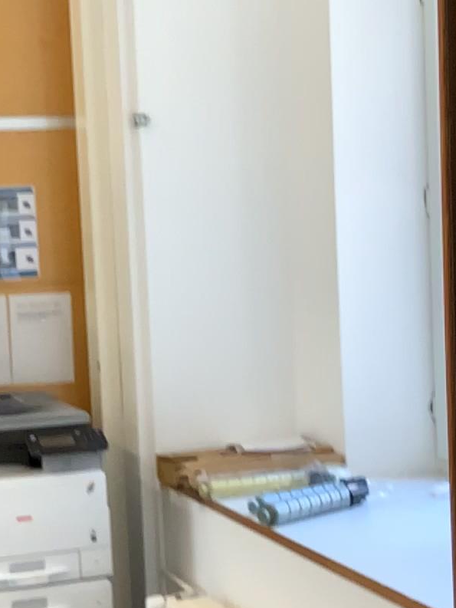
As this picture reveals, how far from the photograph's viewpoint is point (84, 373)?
3984 millimetres

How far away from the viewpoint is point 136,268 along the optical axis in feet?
12.4

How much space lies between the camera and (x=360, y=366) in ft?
11.9

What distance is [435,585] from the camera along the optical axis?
101 inches

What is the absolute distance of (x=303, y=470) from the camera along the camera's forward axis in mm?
3574

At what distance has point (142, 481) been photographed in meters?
3.68

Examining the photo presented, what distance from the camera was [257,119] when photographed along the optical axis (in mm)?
3824

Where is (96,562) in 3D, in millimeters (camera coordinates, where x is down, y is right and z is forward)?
(726, -368, 3434)

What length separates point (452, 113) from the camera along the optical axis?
3.24 feet

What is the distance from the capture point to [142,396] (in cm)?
376
